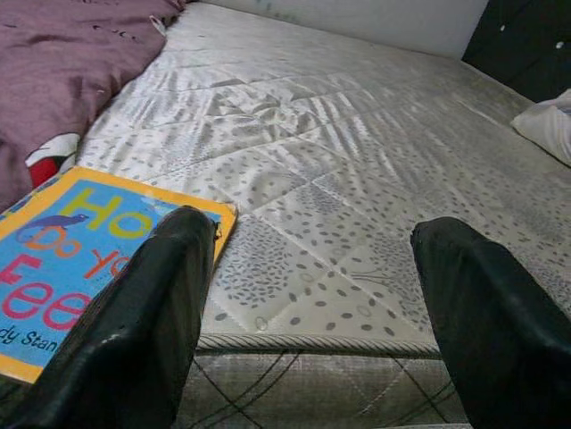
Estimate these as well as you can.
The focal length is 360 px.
nearer the camera? pixel 100,81 or pixel 292,63
Pixel 100,81
Please report the distance between the lens and pixel 163,264. Round it. Write numbers in words.
Seven centimetres
Along the camera's depth axis, how much farther is pixel 339,100 than pixel 524,210? Round it. Write numbers in words.
Twenty-one centimetres
Tell me which of pixel 252,347 and pixel 414,176 sits nearer to the lens.
Pixel 252,347
Next, the distance between pixel 100,81 and pixel 339,100. Round it. Write numbers in words.
Forty-three centimetres
